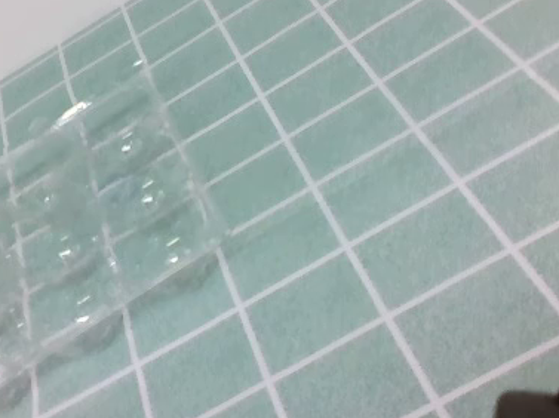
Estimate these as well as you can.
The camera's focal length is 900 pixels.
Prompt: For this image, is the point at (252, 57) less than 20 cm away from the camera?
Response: no

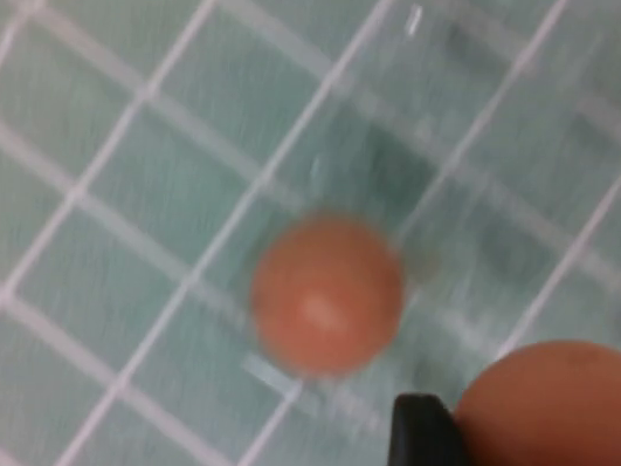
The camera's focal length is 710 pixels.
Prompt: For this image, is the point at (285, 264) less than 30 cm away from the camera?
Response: yes

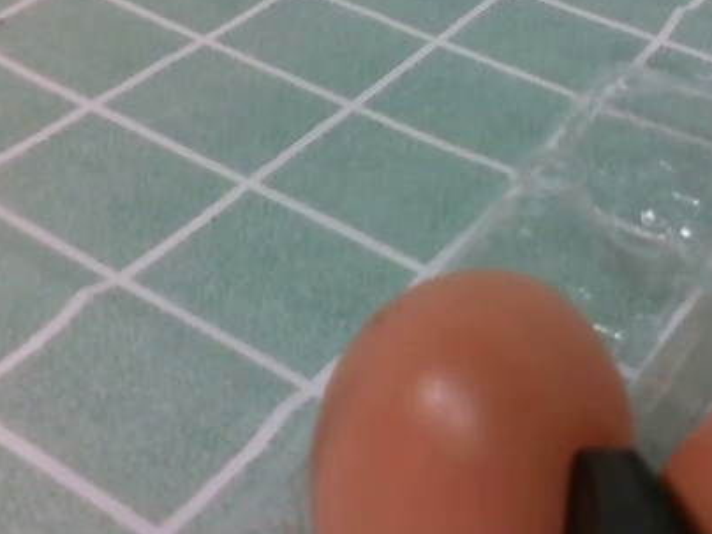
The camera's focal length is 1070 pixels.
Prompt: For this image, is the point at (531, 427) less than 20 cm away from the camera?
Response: yes

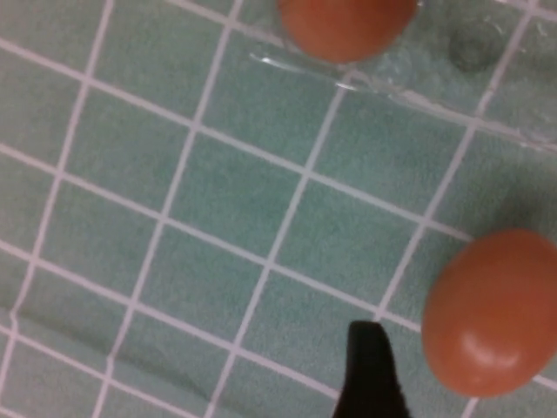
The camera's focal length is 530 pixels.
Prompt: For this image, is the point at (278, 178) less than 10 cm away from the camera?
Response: no

